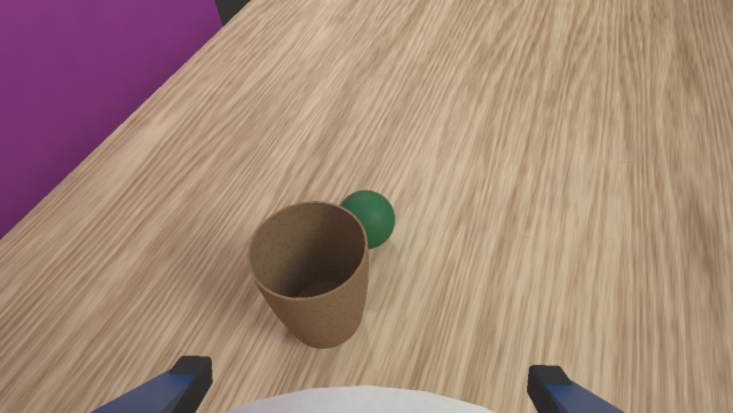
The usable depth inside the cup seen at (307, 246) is 7.5cm.
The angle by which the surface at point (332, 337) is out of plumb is 9 degrees.
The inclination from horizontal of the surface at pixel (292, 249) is 84 degrees.
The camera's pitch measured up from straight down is 41 degrees.
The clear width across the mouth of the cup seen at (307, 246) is 6.4cm.
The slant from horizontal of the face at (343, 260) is 82 degrees.
